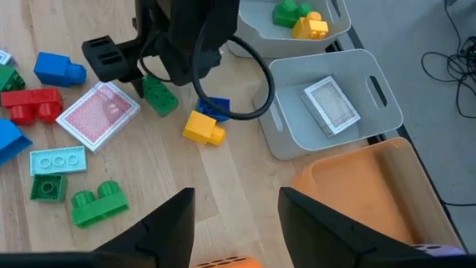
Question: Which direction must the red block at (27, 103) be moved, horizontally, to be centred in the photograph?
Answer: right

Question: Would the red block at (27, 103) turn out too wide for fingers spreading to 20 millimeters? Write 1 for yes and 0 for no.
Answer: 1

